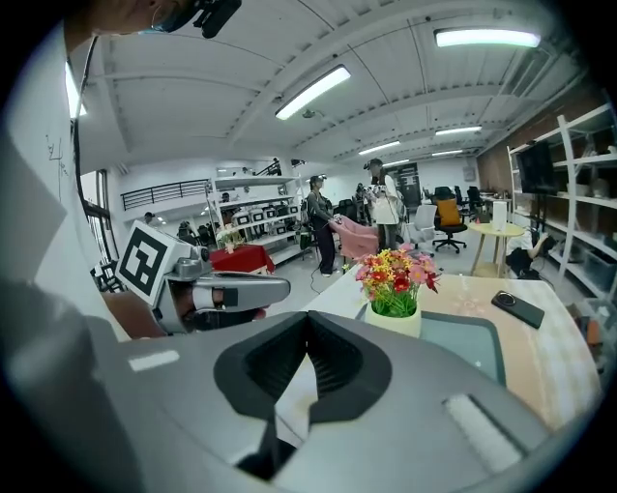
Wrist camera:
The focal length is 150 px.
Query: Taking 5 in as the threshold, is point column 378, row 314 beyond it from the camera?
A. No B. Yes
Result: B.
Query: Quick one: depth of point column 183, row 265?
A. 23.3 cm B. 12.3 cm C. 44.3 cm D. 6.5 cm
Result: B.
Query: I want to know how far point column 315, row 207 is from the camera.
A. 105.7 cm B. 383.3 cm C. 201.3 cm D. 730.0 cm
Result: C.
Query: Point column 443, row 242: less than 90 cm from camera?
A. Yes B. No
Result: B.
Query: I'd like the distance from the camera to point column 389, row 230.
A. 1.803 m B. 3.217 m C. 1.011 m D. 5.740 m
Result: A.
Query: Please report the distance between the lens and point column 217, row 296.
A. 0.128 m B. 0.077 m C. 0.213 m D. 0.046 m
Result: A.
